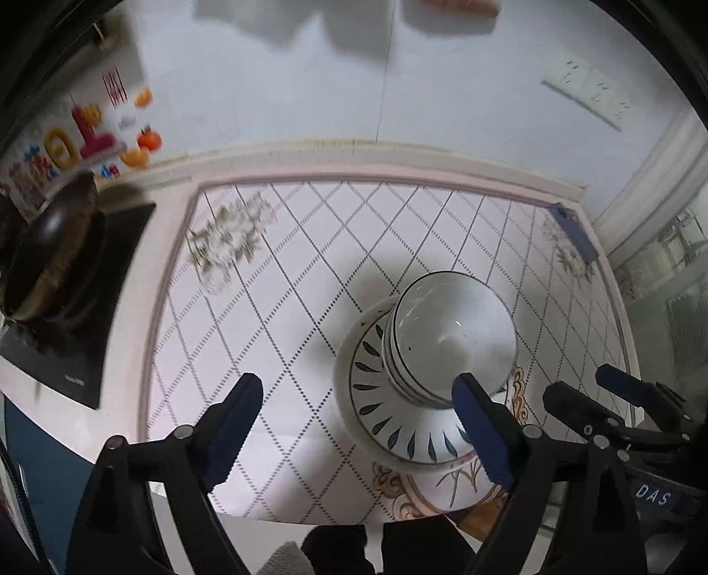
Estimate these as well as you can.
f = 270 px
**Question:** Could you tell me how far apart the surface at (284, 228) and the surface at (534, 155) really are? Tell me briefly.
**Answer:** Around 21 in, point to point.

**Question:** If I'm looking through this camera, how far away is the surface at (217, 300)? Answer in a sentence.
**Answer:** It's roughly 13 in from the lens.

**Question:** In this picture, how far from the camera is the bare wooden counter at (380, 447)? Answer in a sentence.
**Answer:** I don't see the bare wooden counter anywhere in the frame.

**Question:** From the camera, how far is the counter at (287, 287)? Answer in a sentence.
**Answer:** The counter at (287, 287) sits about 14 in away.

